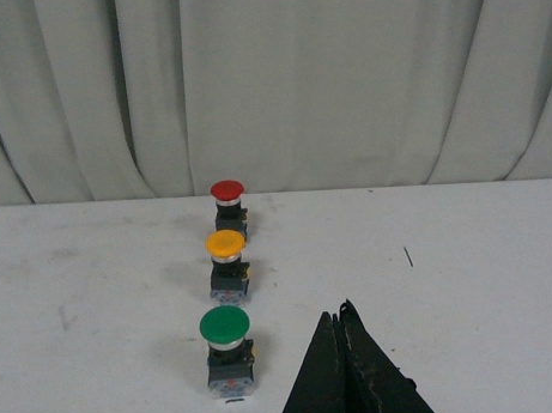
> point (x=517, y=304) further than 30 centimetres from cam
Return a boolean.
true
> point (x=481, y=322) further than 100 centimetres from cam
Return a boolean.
false
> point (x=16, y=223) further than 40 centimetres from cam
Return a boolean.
true
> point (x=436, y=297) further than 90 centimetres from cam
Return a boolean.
false
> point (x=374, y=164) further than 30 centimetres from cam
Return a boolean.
true
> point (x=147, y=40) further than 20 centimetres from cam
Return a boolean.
true
